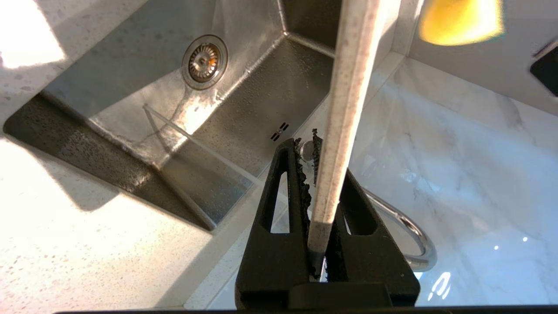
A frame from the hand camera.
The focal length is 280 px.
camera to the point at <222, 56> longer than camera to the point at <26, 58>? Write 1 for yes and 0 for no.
1
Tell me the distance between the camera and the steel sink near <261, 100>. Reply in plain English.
About 65.2 cm.
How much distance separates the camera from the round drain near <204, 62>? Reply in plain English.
Approximately 57.4 cm.
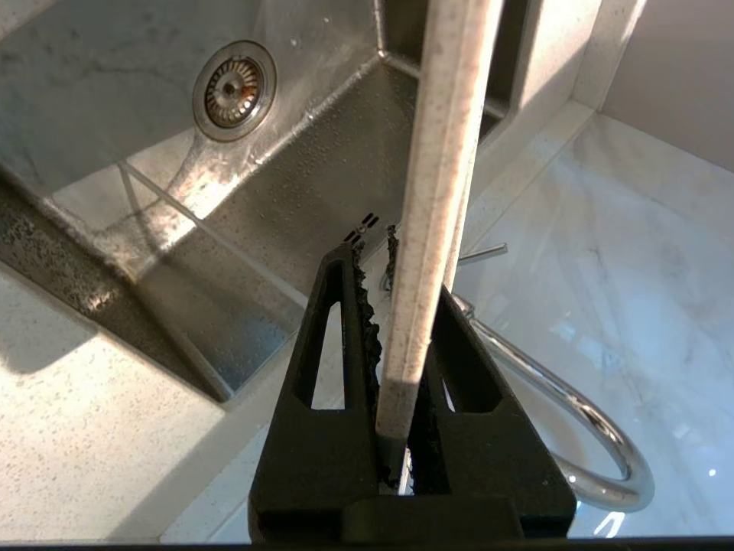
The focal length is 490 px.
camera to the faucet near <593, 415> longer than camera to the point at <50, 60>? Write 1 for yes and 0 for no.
1
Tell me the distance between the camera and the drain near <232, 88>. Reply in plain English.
About 53.5 cm.
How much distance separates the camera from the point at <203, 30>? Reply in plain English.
Approximately 46.8 cm.
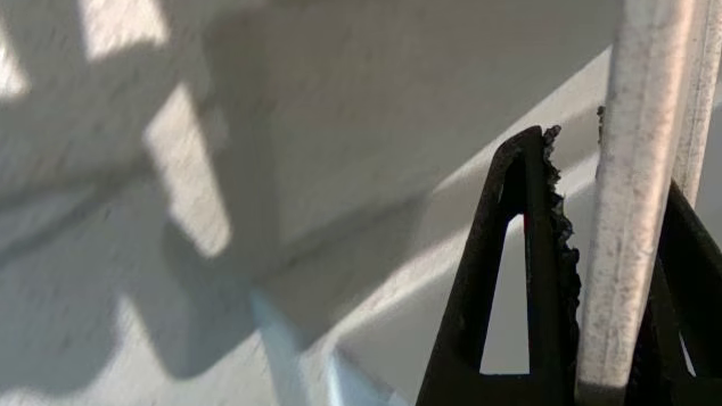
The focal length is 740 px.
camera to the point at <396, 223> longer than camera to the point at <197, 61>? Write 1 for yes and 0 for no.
1
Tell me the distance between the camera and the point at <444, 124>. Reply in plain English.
About 39.0 cm.
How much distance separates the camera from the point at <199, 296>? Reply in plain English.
Approximately 35.1 cm.
